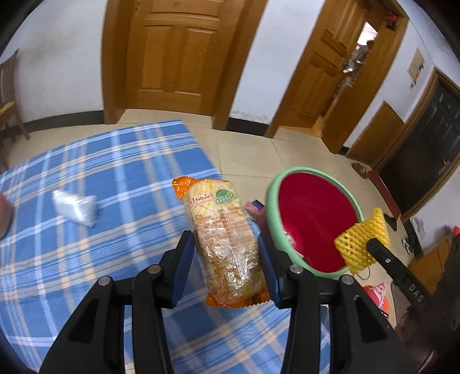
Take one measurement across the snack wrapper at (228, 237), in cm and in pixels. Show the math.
True span ~ 3.8 cm
Edges: (196, 247), (252, 230)
Span in the image = sqrt((252 - 196)**2 + (247 - 230)**2) = 59 px
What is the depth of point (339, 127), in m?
1.570
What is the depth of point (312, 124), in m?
1.875
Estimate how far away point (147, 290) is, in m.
0.059
